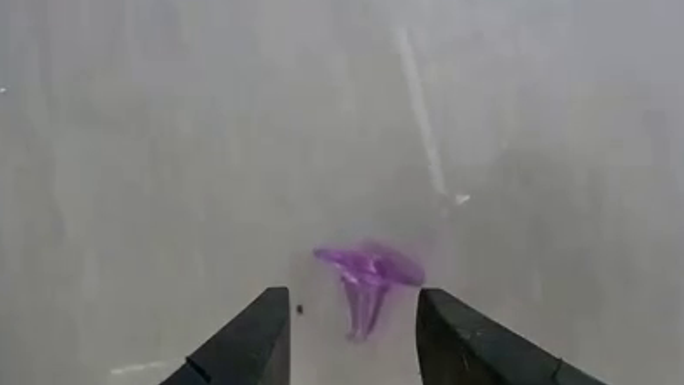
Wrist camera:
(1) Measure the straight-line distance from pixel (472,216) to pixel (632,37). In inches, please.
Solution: 1.8 in
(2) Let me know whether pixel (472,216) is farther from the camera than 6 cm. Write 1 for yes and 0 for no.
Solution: 1
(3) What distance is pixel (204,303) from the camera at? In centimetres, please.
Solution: 14.3 cm
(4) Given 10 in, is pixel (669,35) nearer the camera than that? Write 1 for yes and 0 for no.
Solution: 1
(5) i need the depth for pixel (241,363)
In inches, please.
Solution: 2.9 in
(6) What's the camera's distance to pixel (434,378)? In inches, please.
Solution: 3.8 in
